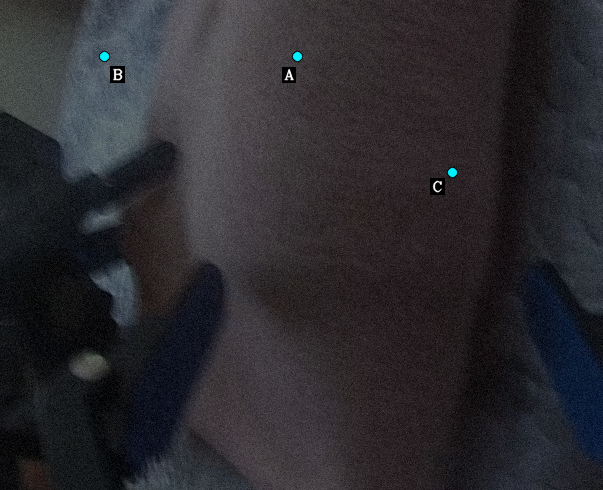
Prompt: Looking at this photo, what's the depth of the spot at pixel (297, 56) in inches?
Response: Roughly 4.7 inches.

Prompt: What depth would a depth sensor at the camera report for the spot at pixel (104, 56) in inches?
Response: Roughly 22.9 inches.

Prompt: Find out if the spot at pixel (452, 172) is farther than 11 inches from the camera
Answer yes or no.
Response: No.

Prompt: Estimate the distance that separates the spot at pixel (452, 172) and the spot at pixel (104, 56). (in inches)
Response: Roughly 23.5 inches.

